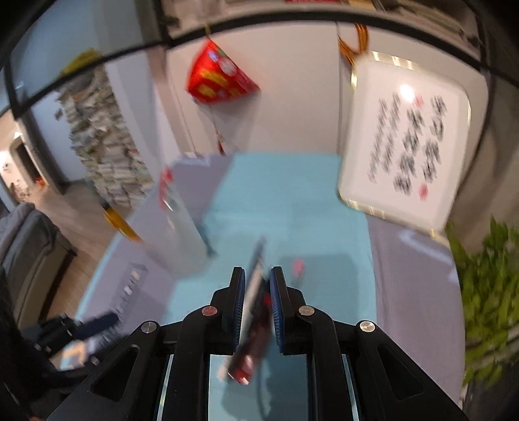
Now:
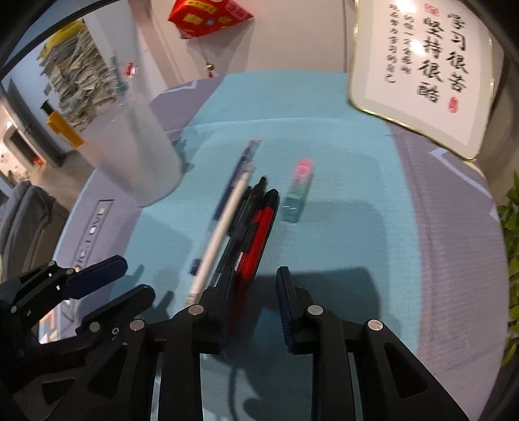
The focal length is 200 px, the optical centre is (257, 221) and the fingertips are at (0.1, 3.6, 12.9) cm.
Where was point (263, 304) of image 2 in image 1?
[269, 344]
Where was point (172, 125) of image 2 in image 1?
[193, 206]
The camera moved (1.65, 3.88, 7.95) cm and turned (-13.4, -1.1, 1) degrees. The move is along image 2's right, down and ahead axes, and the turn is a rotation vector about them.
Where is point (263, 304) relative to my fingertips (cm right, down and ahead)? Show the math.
In image 1: (269, 344)
Lens distortion: too large to triangulate
Depth by eye ≈ 12.2 cm
Right of the camera ≈ 0.4 cm
Down from the camera ≈ 5.4 cm
Offset = (right, down, depth) − fingertips = (0.4, 5.4, 12.2) − (0.1, 3.6, 12.9) = (0.3, 1.8, -0.7) cm
Would closing now pinch that exact spot? maybe
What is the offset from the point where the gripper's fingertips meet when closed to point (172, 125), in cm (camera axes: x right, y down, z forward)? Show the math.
In image 1: (193, 206)
Lens distortion: too large to triangulate
Depth by eye ≈ 25.2 cm
Right of the camera ≈ -12.6 cm
Down from the camera ≈ -14.2 cm
Offset = (right, down, depth) − fingertips = (-12.6, -14.2, 25.2) − (0.1, 3.6, 12.9) = (-12.7, -17.8, 12.3) cm
Would closing now pinch that exact spot? no
